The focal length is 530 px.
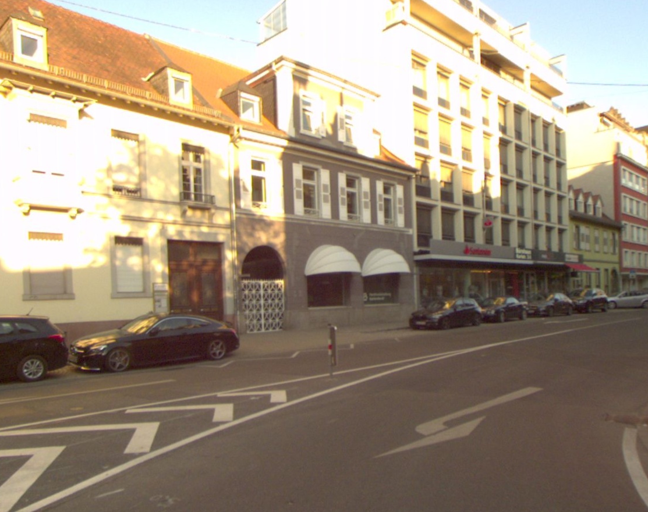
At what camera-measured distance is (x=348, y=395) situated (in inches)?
356

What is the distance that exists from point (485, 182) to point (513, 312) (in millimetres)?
12640

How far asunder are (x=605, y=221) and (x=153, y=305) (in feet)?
159

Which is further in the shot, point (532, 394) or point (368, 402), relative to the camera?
point (532, 394)

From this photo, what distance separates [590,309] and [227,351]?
28011 millimetres

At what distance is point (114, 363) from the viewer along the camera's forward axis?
12547mm

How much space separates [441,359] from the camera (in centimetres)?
1358

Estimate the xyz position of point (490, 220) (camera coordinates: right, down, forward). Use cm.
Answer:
(1100, -222, 3577)

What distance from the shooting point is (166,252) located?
18.9 metres

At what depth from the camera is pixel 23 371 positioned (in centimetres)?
1111

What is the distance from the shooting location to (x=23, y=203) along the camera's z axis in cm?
1510

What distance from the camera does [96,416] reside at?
786 centimetres

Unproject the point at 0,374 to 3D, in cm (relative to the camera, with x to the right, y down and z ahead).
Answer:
(-678, 250, 1079)

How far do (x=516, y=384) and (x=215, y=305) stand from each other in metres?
13.3

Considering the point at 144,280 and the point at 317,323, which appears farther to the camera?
the point at 317,323

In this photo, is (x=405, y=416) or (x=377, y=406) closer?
(x=405, y=416)

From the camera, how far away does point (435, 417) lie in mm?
7457

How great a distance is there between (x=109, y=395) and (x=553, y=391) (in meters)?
8.21

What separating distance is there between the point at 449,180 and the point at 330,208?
11932 mm

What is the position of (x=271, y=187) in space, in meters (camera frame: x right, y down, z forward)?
(-2.23, -2.81, 22.82)

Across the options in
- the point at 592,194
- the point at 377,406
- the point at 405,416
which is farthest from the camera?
the point at 592,194

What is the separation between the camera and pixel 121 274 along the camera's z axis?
17.8m

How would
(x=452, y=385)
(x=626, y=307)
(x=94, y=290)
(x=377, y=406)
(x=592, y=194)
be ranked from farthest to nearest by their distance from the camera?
(x=592, y=194) → (x=626, y=307) → (x=94, y=290) → (x=452, y=385) → (x=377, y=406)
